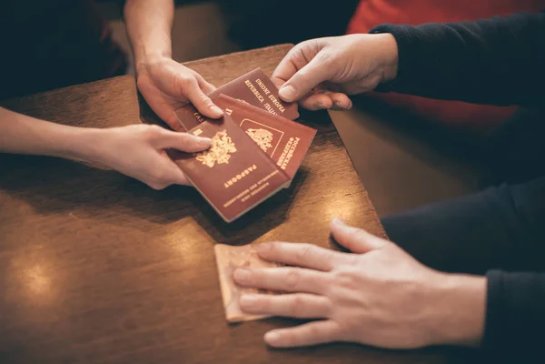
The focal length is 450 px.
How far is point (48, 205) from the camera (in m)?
0.427
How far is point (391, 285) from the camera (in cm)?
39.1
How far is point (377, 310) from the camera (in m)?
0.384
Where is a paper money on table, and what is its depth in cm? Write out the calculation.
Pixel: (227, 282)
Edge pixels: (236, 247), (239, 321)
Span in pixels = √((239 - 236)² + (321 - 247)²) = 74 px
True span ≈ 6.6 cm
Depth = focal length · true span / span in pixels = 450 · 6.6 / 74 = 40.1 cm
